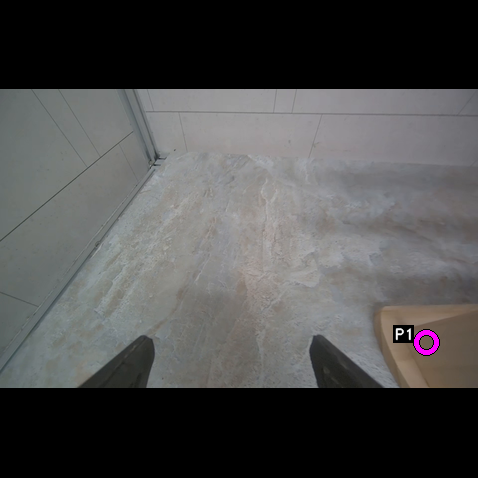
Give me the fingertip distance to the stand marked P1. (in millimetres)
Approx. 164 millimetres.
